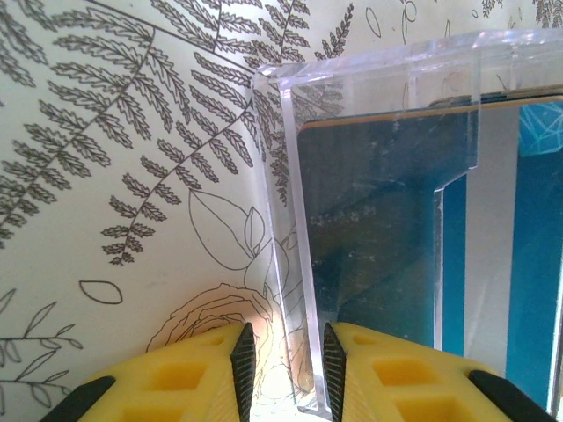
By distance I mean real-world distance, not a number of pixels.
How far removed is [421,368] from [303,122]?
64 mm

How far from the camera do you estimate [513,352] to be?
0.077 m

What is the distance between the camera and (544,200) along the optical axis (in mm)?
66

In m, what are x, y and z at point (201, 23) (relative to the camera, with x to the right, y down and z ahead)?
(-0.018, -0.042, 0.075)

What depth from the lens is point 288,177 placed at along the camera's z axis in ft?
0.314

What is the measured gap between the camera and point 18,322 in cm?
6.3

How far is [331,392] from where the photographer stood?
3.58 inches

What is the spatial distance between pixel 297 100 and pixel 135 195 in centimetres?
4.7

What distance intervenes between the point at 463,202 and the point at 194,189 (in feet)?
0.190

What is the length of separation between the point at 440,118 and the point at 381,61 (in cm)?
4.6

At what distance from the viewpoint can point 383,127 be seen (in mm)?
72

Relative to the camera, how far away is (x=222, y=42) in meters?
0.078

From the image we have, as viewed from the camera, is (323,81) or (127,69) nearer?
(127,69)

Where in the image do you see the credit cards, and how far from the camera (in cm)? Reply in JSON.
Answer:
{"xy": [537, 265], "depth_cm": 6.9}

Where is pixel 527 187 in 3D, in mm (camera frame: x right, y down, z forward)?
(47, -5, 66)

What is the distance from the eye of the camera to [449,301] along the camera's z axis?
7.6 cm
